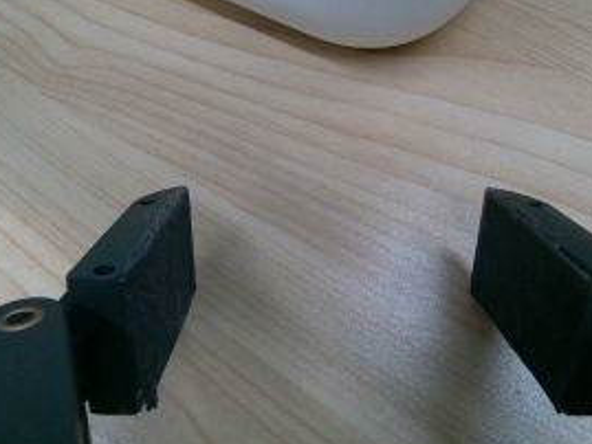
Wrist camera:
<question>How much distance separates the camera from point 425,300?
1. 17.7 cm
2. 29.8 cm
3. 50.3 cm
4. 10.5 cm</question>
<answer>4.</answer>
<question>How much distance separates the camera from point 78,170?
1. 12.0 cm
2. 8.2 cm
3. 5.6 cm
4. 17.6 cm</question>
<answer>1.</answer>
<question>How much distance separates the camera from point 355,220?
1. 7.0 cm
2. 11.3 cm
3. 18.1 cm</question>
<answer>2.</answer>
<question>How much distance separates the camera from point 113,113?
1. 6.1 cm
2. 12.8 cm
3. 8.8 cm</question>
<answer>2.</answer>
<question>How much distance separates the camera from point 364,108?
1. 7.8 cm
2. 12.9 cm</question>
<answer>2.</answer>
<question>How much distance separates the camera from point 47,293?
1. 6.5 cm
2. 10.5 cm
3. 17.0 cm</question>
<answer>2.</answer>
